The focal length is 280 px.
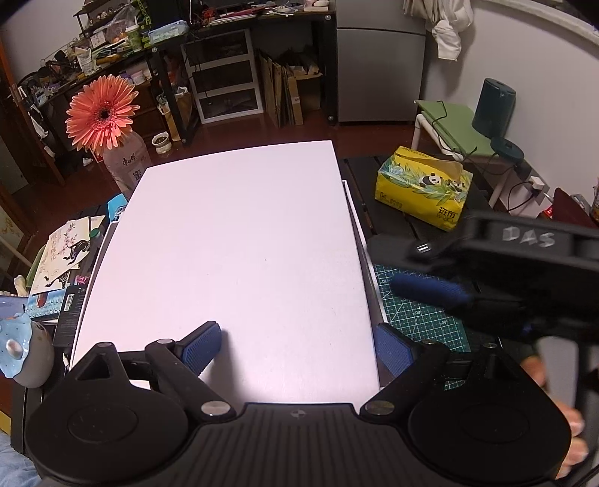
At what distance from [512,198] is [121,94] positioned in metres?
1.250

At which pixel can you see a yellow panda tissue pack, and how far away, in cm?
[423,185], 35.7 cm

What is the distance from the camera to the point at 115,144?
0.252 metres

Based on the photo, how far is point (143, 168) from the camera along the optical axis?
1.068 feet

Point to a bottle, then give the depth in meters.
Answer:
(127, 163), 0.300 meters

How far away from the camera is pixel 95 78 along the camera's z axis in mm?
1143

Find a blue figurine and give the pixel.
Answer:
(23,348)

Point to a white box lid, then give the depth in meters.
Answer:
(232, 255), 0.191 meters

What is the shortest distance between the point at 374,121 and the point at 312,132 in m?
0.409

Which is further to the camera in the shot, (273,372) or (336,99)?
(336,99)

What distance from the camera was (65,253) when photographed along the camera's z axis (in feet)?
1.192

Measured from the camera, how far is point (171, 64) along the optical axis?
4.285ft

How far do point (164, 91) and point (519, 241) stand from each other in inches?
74.53

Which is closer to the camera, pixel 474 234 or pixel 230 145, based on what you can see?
pixel 474 234

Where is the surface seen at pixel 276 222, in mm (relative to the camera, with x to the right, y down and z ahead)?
(-17, -29, 206)

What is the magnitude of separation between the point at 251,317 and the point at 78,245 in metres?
0.418

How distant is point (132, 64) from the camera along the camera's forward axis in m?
1.191

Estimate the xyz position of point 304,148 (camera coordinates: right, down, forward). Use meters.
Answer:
(0.005, -0.113, 0.263)

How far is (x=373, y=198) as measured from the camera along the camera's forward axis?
1.417 ft

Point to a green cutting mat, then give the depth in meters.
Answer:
(419,311), 0.309 meters

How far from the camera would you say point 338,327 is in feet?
0.509

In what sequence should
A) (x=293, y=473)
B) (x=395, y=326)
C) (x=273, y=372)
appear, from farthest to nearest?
1. (x=395, y=326)
2. (x=273, y=372)
3. (x=293, y=473)
